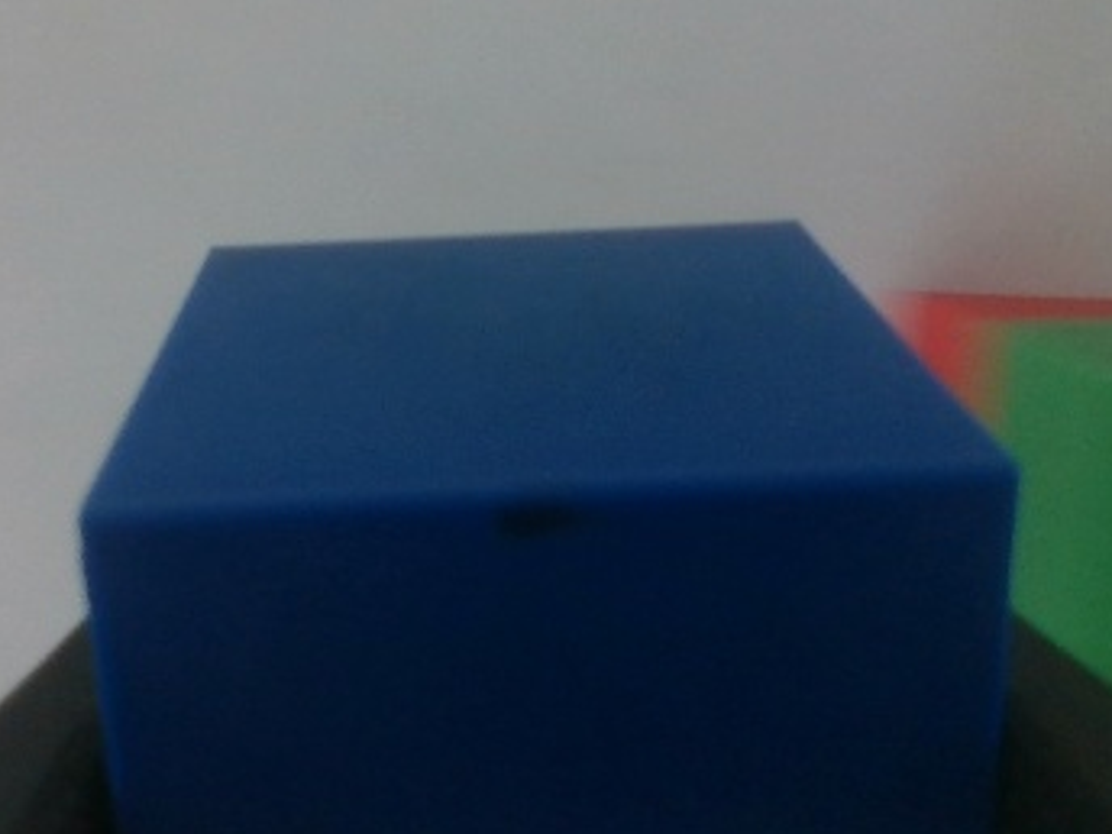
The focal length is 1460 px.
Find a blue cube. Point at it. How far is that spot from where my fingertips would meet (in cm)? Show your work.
Where the fingertips would meet: at (550, 674), depth ≈ 11.9 cm
Blue cube: at (551, 509), depth ≈ 8.3 cm
Forward = object depth - fingertip depth = 8.3 - 11.9 = -3.6 cm
Right of the fingertips ≈ -0.1 cm
Down from the fingertips ≈ -1.9 cm
Distance = √(forward² + right² + down²) = √((-3.6)² + (-0.1)² + (-1.9)²) = 4.1 cm
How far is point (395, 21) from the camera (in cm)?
26.5
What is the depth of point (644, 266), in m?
0.139
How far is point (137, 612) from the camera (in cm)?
8.4
